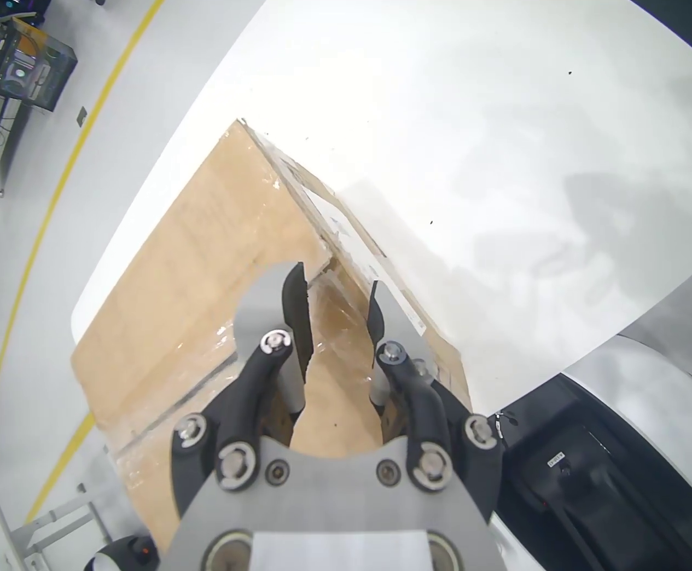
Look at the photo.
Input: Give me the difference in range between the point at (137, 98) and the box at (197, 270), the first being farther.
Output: 1211 mm
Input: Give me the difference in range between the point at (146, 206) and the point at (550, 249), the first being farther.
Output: 189 mm
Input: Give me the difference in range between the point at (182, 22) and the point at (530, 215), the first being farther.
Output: 1005 mm
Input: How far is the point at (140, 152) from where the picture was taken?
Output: 1377 mm
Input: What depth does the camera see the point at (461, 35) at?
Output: 268 mm
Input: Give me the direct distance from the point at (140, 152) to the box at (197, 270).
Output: 1759 mm
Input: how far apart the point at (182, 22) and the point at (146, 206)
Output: 1603 mm
